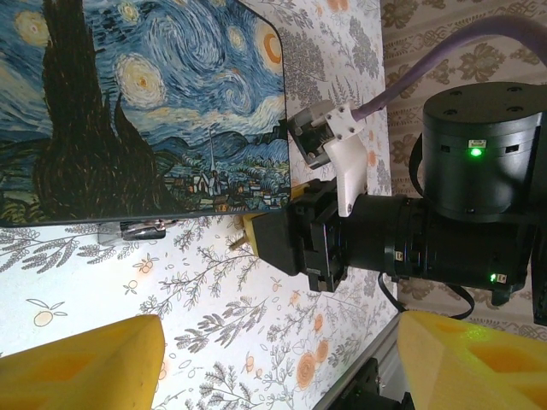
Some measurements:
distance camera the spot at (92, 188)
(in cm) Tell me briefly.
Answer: I'd estimate 12.5 cm.
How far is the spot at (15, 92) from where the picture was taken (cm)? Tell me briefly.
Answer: Depth: 10.7 cm.
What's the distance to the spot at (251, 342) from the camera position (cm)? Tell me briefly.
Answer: About 31.2 cm from the camera.
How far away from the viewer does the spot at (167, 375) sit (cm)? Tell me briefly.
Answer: It's roughly 23.7 cm from the lens.
